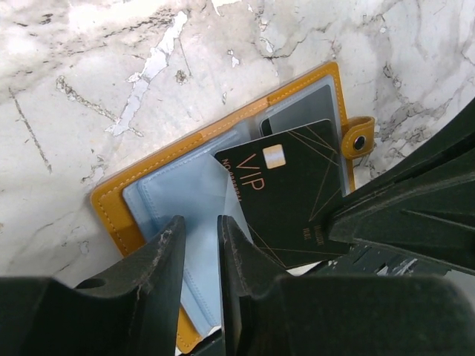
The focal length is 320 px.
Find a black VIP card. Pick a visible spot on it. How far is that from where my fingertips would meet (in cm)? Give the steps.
Where the fingertips would meet: at (202, 222), depth ≈ 14.9 cm
Black VIP card: at (286, 193), depth ≈ 15.8 cm
Forward = object depth - fingertip depth = 15.8 - 14.9 = 0.9 cm
Right of the fingertips ≈ 4.1 cm
Down from the fingertips ≈ -1.3 cm
Straight-line distance = sqrt(forward^2 + right^2 + down^2) = sqrt(0.9^2 + 4.1^2 + (-1.3)^2) = 4.4 cm
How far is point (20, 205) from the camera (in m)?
0.120
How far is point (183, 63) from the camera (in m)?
0.142
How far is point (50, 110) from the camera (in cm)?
11.8
